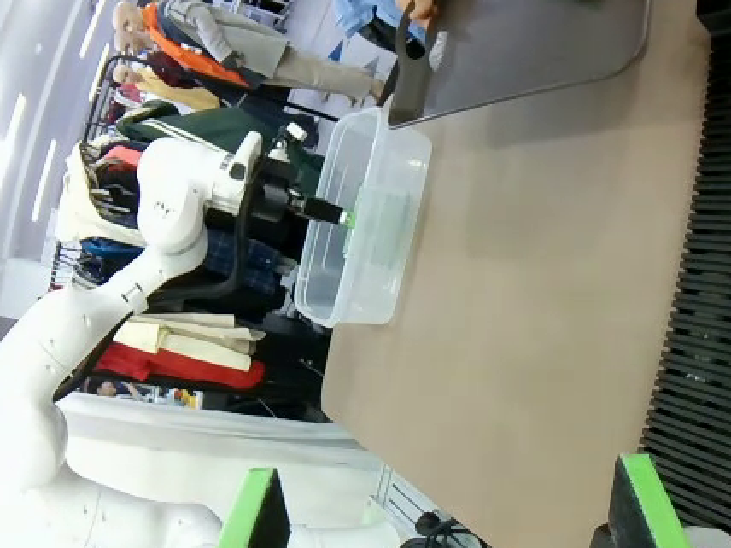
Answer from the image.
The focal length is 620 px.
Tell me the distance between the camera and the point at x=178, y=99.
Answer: 3.4 m
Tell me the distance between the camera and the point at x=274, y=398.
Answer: 2.3 m
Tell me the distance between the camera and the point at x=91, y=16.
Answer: 6.1 m
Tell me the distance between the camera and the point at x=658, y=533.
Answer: 0.1 m
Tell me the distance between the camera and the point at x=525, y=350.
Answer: 0.6 m
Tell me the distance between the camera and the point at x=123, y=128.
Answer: 1.9 m
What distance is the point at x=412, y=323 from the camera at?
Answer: 0.9 m
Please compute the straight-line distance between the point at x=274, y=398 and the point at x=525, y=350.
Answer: 1.8 m
